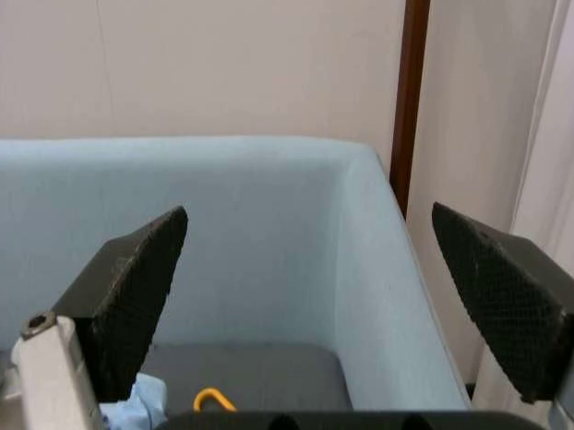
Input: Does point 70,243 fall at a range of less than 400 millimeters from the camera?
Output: No.
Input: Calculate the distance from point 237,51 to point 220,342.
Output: They're about 554 millimeters apart.
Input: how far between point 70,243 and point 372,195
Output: Approximately 699 millimeters.
